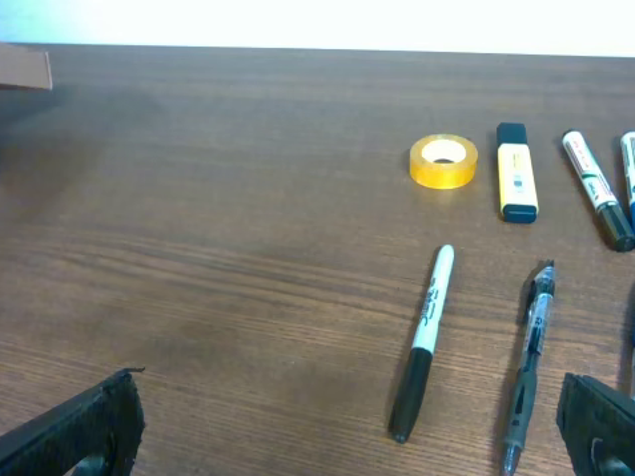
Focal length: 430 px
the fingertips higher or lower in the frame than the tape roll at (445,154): Lower.
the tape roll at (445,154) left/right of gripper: Right.
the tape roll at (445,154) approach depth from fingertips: 0.287 m.
